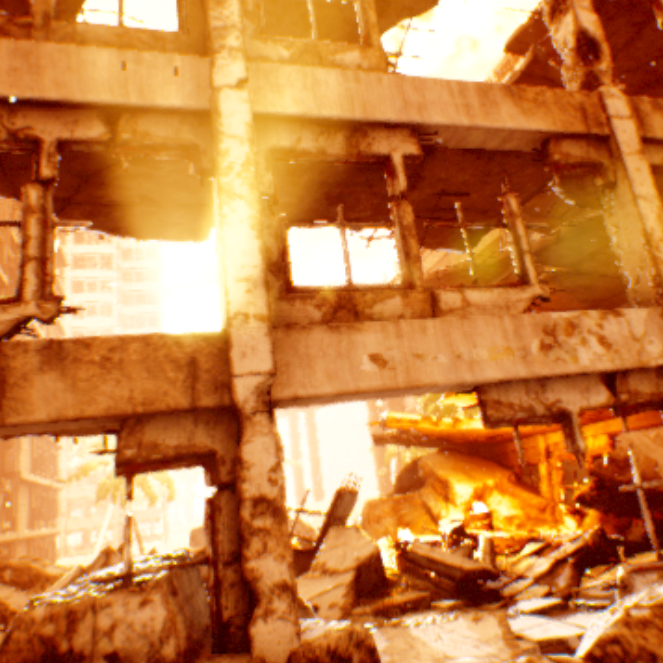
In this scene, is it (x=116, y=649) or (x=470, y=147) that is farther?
(x=470, y=147)

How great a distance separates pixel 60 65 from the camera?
5.70 meters

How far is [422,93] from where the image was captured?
674 cm

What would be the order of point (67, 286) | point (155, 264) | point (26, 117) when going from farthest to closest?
point (155, 264) > point (67, 286) > point (26, 117)

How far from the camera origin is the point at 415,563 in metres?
9.68

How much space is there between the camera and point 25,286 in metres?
5.18

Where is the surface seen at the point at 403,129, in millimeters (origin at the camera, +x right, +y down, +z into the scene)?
(845, -2356, 6637)

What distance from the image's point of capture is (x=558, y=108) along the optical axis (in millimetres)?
7230

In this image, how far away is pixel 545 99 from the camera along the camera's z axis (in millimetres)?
7221

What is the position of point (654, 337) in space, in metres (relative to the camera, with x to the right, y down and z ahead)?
(3.68, 0.04, 6.60)

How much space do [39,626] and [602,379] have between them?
18.3 ft

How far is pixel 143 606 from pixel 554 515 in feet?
48.2

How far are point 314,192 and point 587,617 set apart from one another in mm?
5864

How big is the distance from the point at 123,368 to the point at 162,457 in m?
0.81

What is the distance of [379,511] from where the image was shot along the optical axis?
61.5 ft

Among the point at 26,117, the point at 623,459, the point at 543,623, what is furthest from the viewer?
the point at 623,459

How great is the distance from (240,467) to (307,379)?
3.10ft

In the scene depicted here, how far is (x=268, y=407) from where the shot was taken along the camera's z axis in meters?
5.34

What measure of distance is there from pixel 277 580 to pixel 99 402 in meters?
2.01

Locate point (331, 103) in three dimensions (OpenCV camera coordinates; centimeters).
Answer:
(1, -255, 638)

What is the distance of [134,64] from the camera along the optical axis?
5.90 m

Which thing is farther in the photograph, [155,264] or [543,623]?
[155,264]

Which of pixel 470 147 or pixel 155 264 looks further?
pixel 155 264
